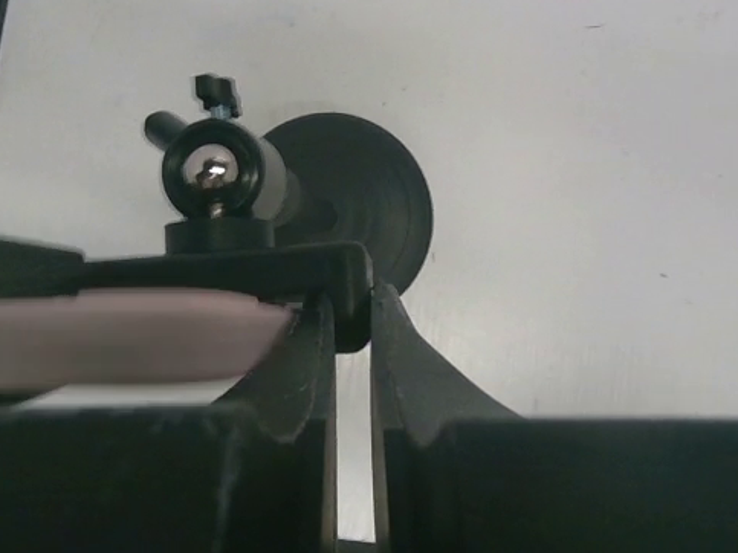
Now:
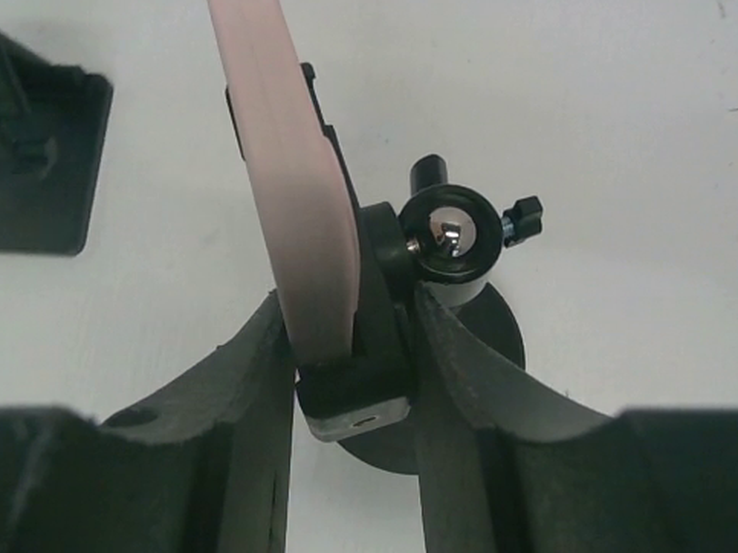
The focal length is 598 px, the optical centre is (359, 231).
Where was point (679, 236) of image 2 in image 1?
[534, 130]
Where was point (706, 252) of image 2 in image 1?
[554, 146]
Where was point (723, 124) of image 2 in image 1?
[581, 40]
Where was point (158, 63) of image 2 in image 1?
out of view
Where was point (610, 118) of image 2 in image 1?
[489, 24]
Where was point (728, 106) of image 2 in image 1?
[586, 24]
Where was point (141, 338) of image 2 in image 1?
[48, 189]
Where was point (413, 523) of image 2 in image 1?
hidden
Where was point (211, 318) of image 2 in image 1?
[118, 175]
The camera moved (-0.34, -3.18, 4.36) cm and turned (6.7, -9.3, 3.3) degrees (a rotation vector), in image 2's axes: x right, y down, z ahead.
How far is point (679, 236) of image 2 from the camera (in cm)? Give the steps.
Same point in image 1: (534, 130)
Lens distortion: small
Corrected for the turn = (534, 130) rotated by (-6.7, 9.3, -3.3) degrees = (638, 184)
Shift in y = 184 - 236 = -52 px
Pixels from centre = 184 - 231 = -47 px
Depth = (focal length × move down - pixels from centre × move ahead) / shift = (598 × (-3.18) - (-47) × 4.36) / (-52) = (-1901.64 - (-204.92)) / (-52) = -1696.72 / (-52) = 32.6 cm
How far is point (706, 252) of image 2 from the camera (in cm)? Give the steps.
Same point in image 1: (554, 146)
Lens distortion: small
Corrected for the turn = (554, 146) rotated by (-6.7, 9.3, -3.3) degrees = (662, 199)
Shift in y = 199 - 252 = -53 px
Pixels from centre = 199 - 231 = -32 px
Depth = (focal length × move down - pixels from centre × move ahead) / shift = (598 × (-3.18) - (-32) × 4.36) / (-53) = (-1901.64 - (-139.52)) / (-53) = -1762.12 / (-53) = 33.2 cm
